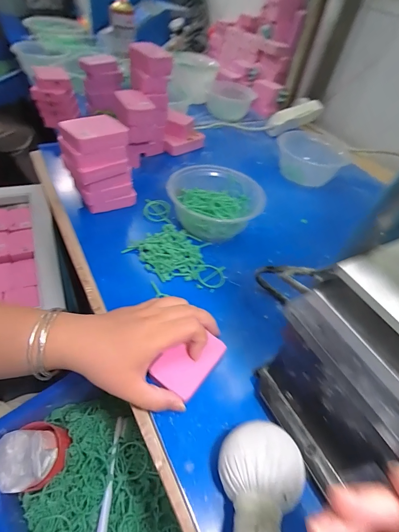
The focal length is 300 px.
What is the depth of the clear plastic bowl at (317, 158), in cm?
58.1
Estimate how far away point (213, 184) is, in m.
0.42
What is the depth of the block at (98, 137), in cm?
38.9
